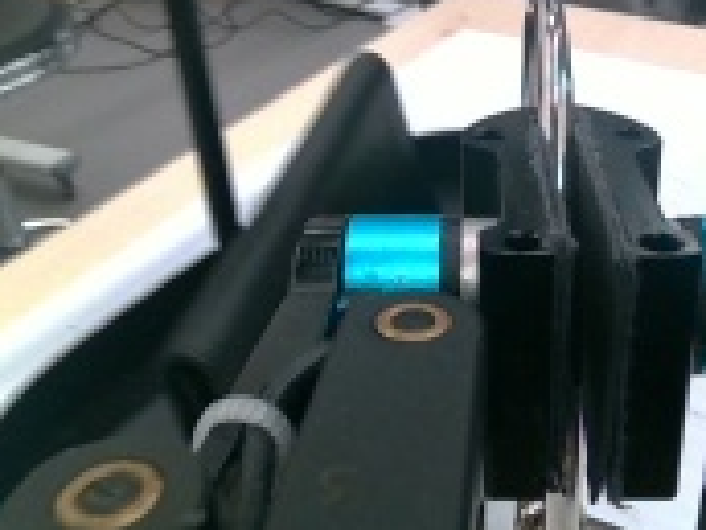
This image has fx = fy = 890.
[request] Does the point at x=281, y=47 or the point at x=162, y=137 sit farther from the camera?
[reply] point at x=281, y=47
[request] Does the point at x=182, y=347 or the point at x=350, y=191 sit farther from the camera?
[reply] point at x=350, y=191
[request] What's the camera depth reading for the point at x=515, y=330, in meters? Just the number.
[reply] 0.084
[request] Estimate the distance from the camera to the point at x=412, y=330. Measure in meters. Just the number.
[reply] 0.074
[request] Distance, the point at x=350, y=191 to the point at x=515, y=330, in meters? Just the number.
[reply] 0.251
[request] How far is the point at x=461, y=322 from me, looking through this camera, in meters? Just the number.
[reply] 0.074
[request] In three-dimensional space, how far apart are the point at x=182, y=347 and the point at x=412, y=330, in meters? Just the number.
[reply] 0.179
